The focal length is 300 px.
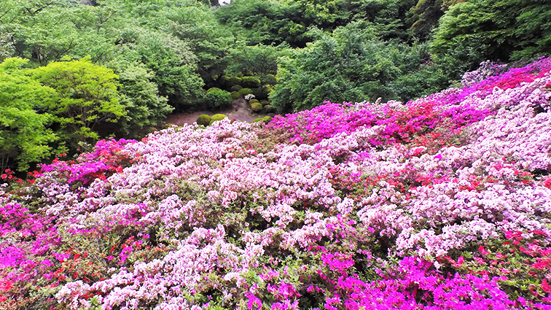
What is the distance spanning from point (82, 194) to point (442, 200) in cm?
659

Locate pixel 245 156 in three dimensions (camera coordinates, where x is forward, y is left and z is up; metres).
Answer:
(7.30, 0.80, -0.09)

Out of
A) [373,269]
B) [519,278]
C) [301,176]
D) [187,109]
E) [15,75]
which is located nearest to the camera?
[519,278]

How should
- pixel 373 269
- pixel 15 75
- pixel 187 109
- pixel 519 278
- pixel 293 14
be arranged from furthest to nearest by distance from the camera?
1. pixel 293 14
2. pixel 187 109
3. pixel 15 75
4. pixel 373 269
5. pixel 519 278

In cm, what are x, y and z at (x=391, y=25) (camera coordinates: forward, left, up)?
(1968, -622, 717)

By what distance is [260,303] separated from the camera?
3276 mm

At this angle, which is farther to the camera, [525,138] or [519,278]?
[525,138]

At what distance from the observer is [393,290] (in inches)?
136

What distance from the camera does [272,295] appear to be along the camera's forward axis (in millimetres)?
3446

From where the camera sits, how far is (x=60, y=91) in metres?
8.67

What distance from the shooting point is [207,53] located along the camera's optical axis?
17.8m

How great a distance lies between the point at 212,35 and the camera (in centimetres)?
1943

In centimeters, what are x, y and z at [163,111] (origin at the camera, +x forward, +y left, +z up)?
(1287, 499, 182)

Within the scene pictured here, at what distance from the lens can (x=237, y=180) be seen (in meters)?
5.68

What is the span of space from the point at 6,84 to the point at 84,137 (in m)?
3.27

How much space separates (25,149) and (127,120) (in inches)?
153

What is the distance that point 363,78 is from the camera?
40.2ft

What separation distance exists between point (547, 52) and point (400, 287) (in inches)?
423

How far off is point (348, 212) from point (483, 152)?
2692 mm

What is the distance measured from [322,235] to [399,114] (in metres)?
5.08

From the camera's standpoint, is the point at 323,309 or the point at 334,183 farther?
the point at 334,183

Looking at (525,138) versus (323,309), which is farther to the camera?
(525,138)

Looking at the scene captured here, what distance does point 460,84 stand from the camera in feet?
35.7
